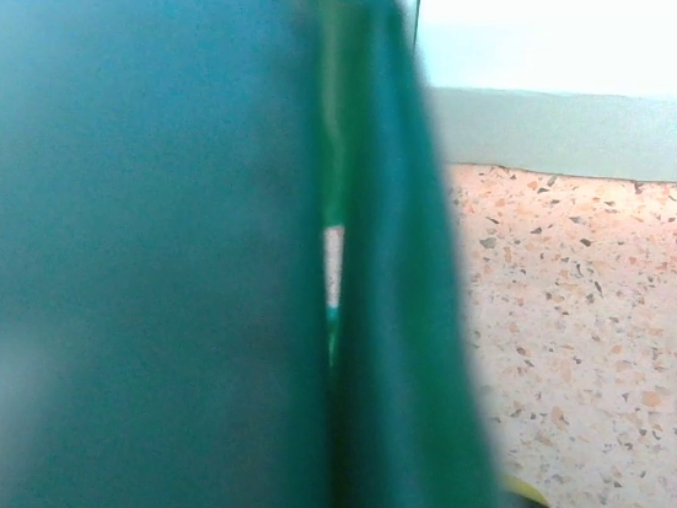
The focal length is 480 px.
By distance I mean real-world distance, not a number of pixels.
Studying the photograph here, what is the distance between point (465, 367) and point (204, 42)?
145 millimetres

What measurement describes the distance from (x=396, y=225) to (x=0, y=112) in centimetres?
14.0

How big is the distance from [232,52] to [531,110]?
0.353ft

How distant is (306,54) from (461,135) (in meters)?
0.067

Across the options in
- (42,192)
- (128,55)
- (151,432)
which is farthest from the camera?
(128,55)

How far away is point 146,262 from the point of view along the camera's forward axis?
0.145 meters

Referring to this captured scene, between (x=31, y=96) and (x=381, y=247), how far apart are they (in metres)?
0.131

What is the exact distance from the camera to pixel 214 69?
0.565ft

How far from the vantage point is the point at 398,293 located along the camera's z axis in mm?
144

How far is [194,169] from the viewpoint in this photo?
15.8cm

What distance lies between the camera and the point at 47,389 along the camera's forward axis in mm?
127

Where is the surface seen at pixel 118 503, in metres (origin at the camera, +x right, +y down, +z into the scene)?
(-0.055, 0.062, 0.115)

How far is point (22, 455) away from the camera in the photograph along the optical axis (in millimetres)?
120

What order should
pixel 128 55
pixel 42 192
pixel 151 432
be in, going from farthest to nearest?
pixel 128 55 > pixel 42 192 > pixel 151 432

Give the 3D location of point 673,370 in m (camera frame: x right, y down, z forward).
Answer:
(0.090, 0.031, 0.131)

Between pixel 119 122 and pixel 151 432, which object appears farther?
pixel 119 122

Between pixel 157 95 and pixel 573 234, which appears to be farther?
pixel 157 95

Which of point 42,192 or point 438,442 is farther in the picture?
point 42,192

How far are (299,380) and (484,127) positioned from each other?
8.9 cm

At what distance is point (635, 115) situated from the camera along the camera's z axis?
0.396 feet

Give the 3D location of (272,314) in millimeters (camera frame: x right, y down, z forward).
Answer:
(-20, 18, 143)

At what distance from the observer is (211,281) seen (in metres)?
0.145

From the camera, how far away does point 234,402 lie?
13.0 centimetres
